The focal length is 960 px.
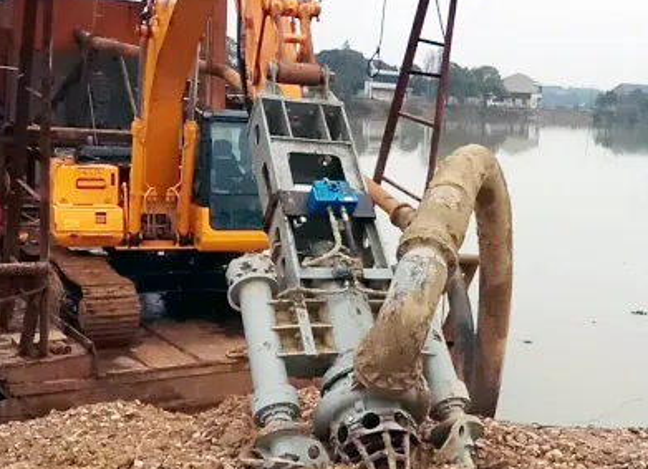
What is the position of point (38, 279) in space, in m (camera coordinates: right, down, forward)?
(-2.02, 0.32, 6.74)

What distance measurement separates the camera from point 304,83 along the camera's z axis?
5.50 meters

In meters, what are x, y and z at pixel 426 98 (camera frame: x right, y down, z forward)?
(6.52, -8.64, 61.21)

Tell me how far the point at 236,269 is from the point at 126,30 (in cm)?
715

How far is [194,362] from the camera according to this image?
7.33 meters

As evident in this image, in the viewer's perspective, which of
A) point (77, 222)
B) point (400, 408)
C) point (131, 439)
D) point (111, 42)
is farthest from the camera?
point (111, 42)

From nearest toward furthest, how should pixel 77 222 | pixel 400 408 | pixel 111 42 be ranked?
pixel 400 408 → pixel 77 222 → pixel 111 42

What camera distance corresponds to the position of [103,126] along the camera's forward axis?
1120 centimetres

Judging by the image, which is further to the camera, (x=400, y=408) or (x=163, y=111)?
(x=163, y=111)

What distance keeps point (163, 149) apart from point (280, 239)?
3226 mm

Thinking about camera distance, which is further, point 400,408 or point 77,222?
point 77,222

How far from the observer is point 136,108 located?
32.0ft

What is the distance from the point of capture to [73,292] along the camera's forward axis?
779 centimetres

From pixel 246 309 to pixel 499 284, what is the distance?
1884 mm

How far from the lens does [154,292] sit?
8762 mm

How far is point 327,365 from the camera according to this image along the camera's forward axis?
4652mm

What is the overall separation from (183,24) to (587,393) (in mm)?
6086

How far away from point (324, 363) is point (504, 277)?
5.69 feet

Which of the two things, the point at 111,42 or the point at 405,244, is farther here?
the point at 111,42

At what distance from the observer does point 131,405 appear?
19.3 feet

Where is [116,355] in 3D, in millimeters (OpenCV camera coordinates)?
(-1611, 941, 7423)

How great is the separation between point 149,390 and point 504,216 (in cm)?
304

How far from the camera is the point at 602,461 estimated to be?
5.10 metres
